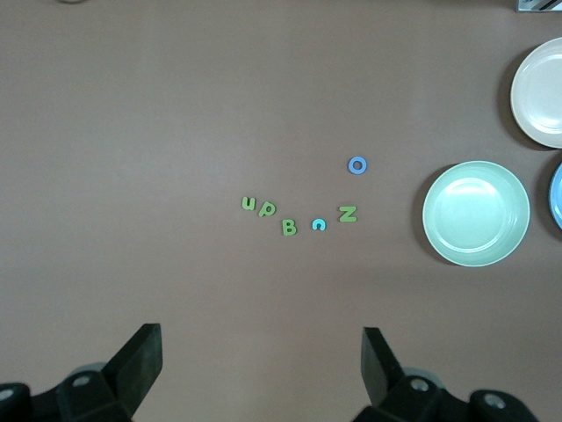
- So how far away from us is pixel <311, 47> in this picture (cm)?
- Estimated at 64.0 centimetres.
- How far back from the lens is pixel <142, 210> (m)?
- That's 0.670 metres.
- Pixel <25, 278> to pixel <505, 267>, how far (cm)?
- Somewhere around 95.8 centimetres.
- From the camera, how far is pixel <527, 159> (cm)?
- It's roughly 64.4 centimetres from the lens.
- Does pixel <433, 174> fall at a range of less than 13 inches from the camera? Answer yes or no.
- No
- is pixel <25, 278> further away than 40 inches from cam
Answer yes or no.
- No
